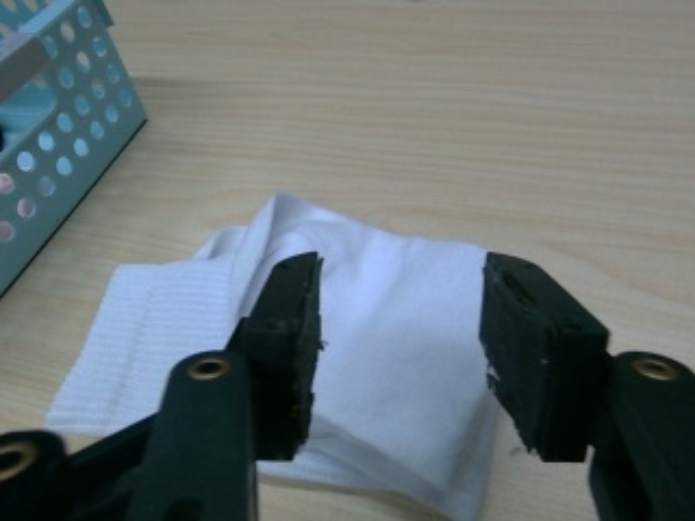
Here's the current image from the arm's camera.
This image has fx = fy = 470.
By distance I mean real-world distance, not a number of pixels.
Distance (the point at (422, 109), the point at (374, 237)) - 10.4 cm.
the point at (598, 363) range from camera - 6.9 cm.
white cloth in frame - True.
